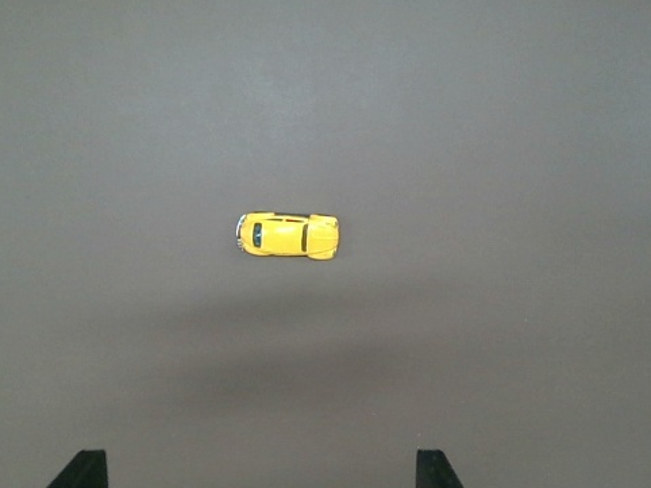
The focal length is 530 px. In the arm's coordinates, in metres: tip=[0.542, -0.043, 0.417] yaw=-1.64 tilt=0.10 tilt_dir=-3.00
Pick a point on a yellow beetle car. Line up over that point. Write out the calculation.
Yellow beetle car: pixel (264, 233)
Where the gripper would land: (280, 253)
Gap right in the image ≈ -0.017 m
Gap up in the image ≈ 0.023 m
Image right, in the arm's axes = (cos(yaw), sin(yaw)) = (cos(-1.64), sin(-1.64)) = (-0.069, -0.998)
Image up, in the arm's axes = (-sin(yaw), cos(yaw)) = (0.998, -0.069)
Move = gap right * image right + gap up * image up = -0.017 * (-0.069, -0.998) + 0.023 * (0.998, -0.069) = (0.024, 0.015) m
Target = tip + move = (0.542, -0.043) + (0.024, 0.015) = (0.566, -0.028) m
Distance to move = sqrt(0.024^2 + 0.015^2) = 0.028 m
Lined up before moving (within 0.02 m)? 0.028 >= 0.02, so no
